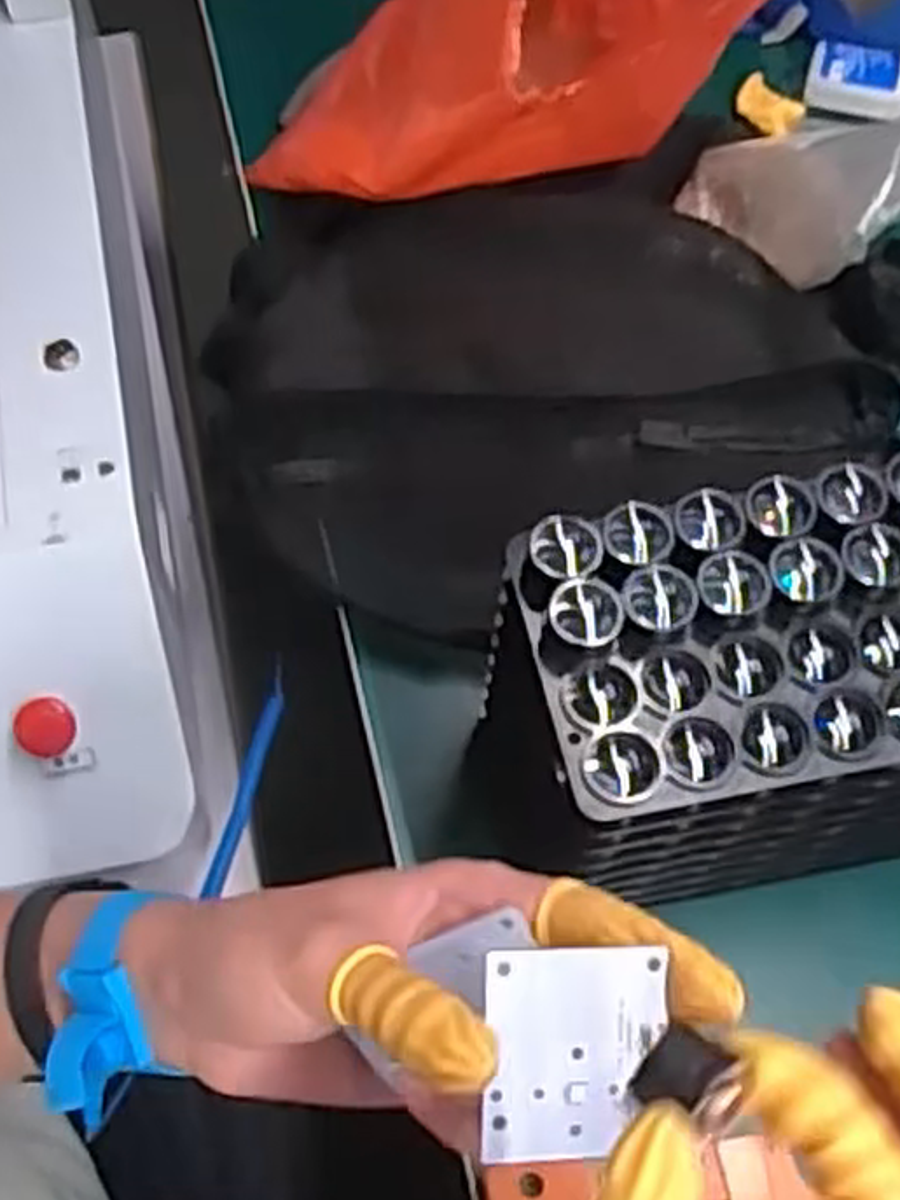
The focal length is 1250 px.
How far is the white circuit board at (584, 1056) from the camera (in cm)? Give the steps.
Opposite edges: (576, 946), (576, 1163)
True size ~ 4.8 cm
Size in the image = 1163 - 946 = 217 px
Depth = focal length * true size / size in the image = 1250 * 4.8 / 217 = 27.6 cm
